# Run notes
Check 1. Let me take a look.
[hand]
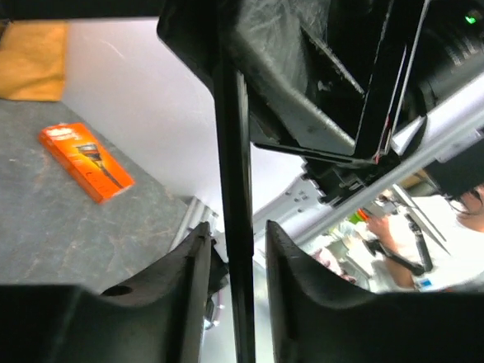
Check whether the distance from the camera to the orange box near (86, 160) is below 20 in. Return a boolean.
False
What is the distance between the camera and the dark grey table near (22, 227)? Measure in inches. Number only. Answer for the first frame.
19.2
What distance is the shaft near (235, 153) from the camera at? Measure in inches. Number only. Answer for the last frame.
3.8
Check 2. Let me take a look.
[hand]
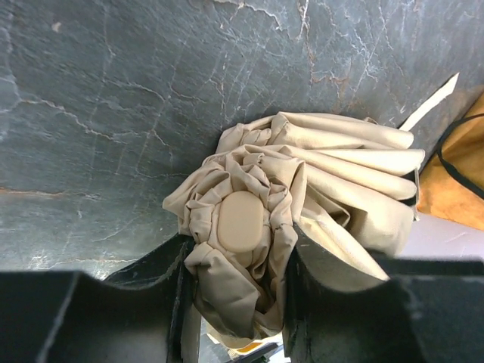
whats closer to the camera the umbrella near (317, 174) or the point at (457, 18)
umbrella near (317, 174)
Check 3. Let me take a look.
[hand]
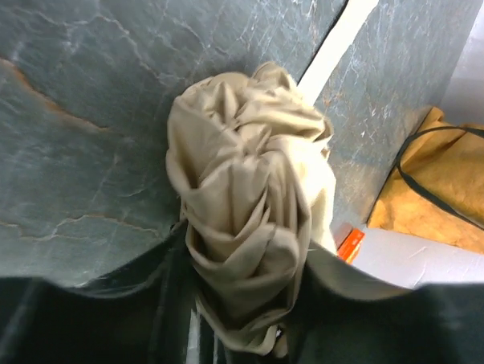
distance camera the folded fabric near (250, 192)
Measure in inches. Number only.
3.9
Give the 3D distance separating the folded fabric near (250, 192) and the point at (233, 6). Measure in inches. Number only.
2.8
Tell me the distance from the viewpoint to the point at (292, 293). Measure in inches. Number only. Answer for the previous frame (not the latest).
3.7
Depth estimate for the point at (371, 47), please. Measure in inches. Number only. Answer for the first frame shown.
5.1
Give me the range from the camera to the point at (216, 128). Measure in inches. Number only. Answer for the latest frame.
4.2
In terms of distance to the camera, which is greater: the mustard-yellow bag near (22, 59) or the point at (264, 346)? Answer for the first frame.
point at (264, 346)
